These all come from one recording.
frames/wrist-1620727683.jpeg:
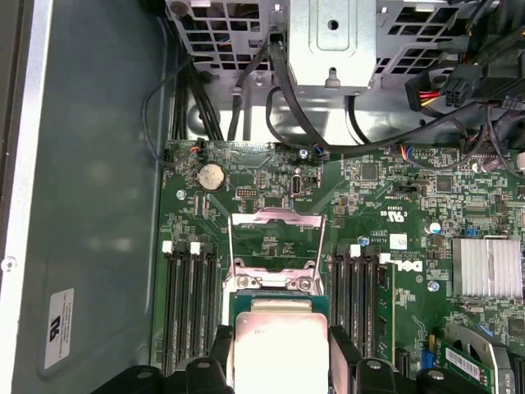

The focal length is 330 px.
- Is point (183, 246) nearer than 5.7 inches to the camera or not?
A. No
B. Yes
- A.
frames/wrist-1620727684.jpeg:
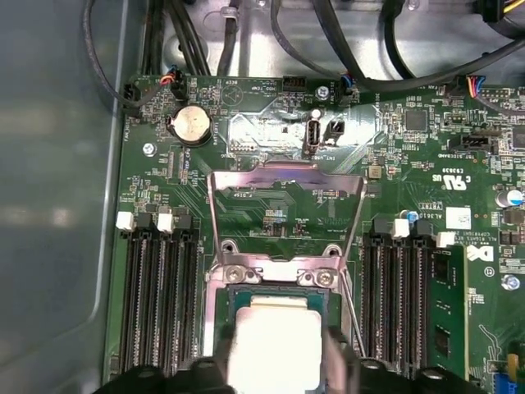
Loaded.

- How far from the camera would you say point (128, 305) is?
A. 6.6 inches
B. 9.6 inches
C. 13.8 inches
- A.
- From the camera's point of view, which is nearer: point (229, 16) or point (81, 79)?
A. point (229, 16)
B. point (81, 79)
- B.
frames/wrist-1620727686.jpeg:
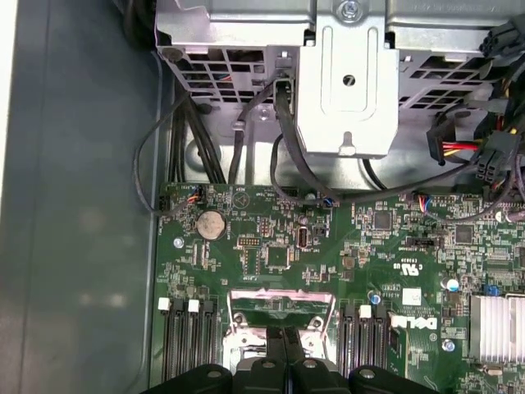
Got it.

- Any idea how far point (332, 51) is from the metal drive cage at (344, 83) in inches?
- 0.7 inches
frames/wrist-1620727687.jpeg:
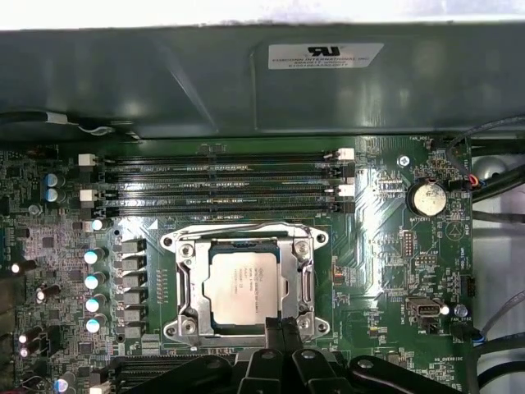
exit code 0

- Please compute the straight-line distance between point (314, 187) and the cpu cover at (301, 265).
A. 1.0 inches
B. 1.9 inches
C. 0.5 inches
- B.
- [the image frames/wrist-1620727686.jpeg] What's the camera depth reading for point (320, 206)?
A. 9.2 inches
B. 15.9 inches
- A.
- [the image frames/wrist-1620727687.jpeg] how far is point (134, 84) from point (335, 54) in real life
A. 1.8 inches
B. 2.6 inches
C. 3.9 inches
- B.
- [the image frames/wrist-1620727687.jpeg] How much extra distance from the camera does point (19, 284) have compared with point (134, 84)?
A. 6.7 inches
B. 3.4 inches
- B.
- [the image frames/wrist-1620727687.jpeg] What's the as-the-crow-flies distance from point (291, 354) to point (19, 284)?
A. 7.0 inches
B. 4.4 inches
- A.
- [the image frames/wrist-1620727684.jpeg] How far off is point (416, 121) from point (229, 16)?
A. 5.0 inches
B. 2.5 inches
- A.
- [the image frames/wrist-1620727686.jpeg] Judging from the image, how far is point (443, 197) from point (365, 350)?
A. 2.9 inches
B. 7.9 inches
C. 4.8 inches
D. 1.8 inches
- C.
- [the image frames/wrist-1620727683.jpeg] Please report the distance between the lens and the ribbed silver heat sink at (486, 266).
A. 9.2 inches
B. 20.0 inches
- A.
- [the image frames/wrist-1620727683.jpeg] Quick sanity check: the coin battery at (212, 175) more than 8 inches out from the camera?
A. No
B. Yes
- B.
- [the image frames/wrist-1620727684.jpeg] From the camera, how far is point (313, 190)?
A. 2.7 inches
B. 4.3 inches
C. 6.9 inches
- C.
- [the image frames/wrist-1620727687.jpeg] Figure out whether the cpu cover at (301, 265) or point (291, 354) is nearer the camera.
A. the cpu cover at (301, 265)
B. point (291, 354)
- B.
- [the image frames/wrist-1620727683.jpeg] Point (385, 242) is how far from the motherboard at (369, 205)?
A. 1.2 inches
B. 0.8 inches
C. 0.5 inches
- A.
